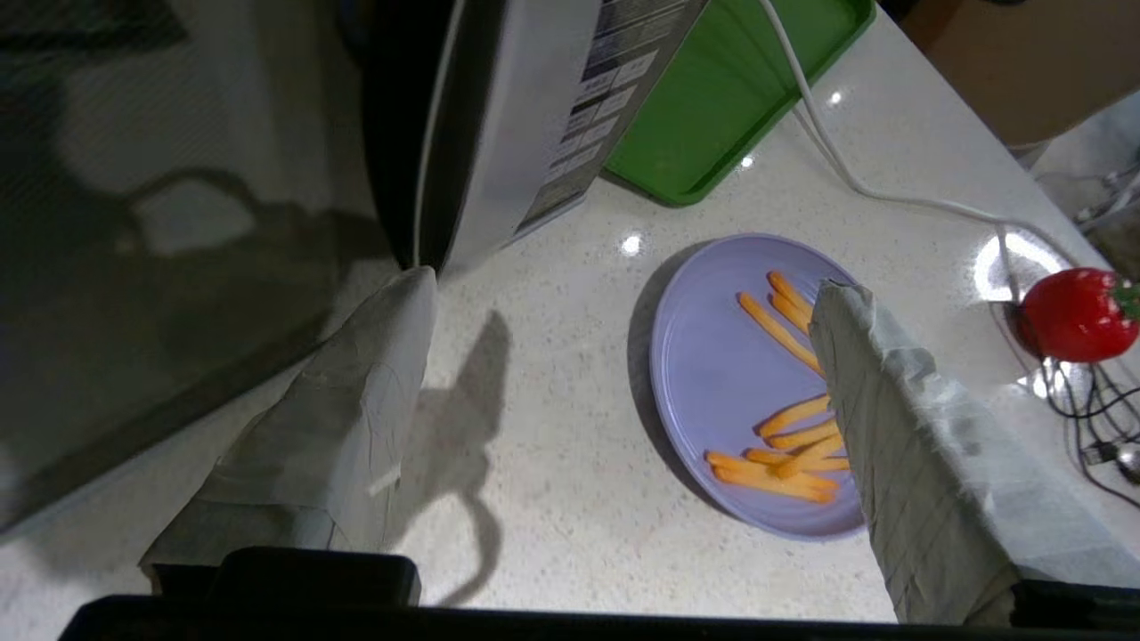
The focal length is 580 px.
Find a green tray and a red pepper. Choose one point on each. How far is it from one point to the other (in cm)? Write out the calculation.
Green tray: pixel (712, 115), depth ~ 43.3 cm
Red pepper: pixel (1074, 313), depth ~ 42.6 cm
Gap across the image ~ 31.0 cm
Depth gap = 43.3 - 42.6 = 0.7 cm
Straight-line distance = sqrt(gap across the image**2 + depth gap**2) = sqrt(31.0**2 + 0.7**2) = 31.0 cm
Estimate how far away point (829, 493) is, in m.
0.351
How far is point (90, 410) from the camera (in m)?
0.191
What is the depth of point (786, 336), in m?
0.386
